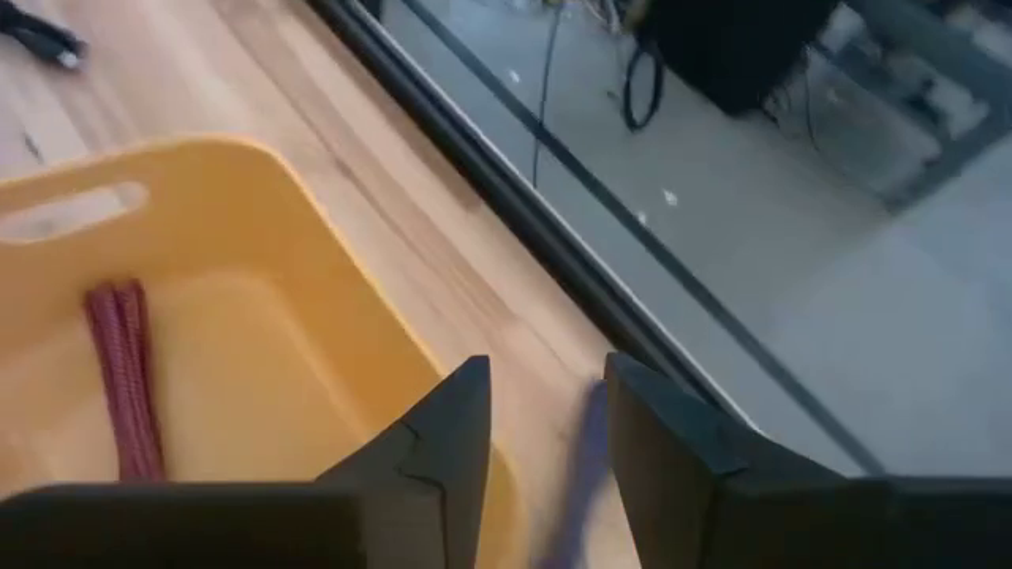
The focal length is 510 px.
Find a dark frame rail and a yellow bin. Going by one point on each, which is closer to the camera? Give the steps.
Dark frame rail: pixel (522, 206), depth ~ 32.7 cm
Yellow bin: pixel (237, 316), depth ~ 24.6 cm
Compare the depths: 24.6 < 32.7
Answer: yellow bin
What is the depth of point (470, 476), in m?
0.074
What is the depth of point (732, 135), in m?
2.096
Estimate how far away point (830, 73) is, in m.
2.290
